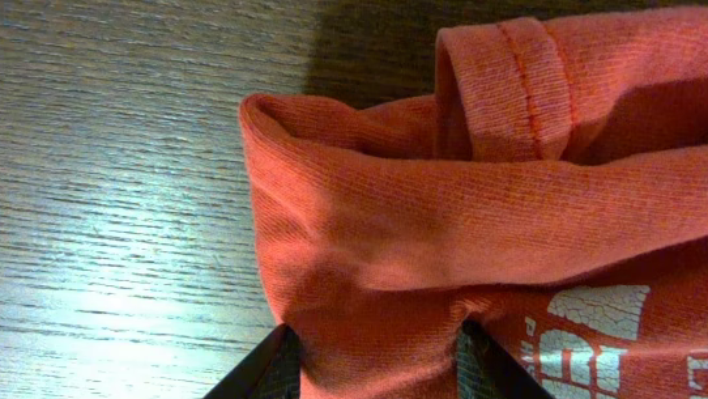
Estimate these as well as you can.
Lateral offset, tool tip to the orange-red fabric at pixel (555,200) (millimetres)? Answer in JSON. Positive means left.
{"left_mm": -29}
